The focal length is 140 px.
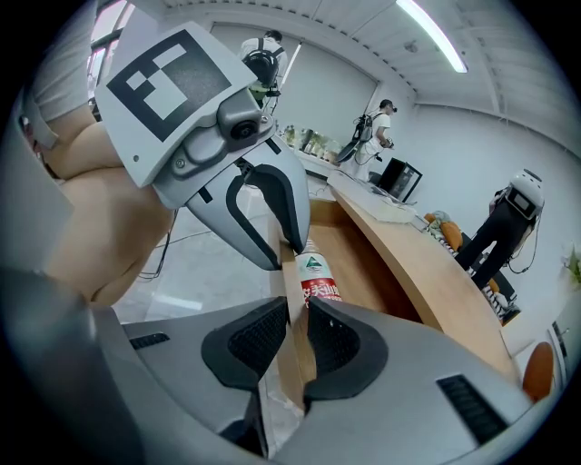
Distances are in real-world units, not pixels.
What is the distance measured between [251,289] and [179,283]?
28.4 cm

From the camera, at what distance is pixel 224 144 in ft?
0.313

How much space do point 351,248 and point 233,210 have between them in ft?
0.919

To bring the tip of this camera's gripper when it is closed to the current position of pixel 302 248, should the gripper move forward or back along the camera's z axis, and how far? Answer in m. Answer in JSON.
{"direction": "forward", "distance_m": 0.038}

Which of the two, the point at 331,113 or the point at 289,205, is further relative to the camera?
the point at 331,113

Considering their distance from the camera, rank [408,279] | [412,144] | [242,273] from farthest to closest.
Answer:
[412,144] → [242,273] → [408,279]

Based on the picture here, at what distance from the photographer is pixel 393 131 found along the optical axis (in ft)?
7.106

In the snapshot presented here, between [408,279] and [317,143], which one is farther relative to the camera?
[317,143]

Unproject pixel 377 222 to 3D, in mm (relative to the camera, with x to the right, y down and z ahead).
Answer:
(147, -16, 230)

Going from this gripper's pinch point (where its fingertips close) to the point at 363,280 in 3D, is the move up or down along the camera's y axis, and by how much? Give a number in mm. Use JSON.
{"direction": "down", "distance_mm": 41}

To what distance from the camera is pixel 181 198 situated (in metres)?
0.099

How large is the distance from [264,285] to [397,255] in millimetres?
506

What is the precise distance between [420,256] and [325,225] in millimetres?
244

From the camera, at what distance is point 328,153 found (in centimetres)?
264.4

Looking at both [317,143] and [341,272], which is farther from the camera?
[317,143]

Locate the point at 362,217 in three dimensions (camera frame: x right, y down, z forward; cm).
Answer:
(11.4, -2.4, 22.2)

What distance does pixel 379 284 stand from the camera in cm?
23.7

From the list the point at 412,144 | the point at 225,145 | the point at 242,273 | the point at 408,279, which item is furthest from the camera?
the point at 412,144

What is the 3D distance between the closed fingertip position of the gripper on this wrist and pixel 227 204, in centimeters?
9.5

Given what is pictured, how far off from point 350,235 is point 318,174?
8.939 feet

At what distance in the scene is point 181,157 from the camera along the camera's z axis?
8.9 cm

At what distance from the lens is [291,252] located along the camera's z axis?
14.9 centimetres

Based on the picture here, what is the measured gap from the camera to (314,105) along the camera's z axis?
6.667ft

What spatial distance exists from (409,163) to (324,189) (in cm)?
188.7

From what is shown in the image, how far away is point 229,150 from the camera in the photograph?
10.3 cm

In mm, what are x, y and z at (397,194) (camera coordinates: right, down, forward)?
(1822, -667, 2116)

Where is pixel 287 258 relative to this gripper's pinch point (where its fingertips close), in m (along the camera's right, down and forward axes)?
(-0.003, -0.024, 0.037)
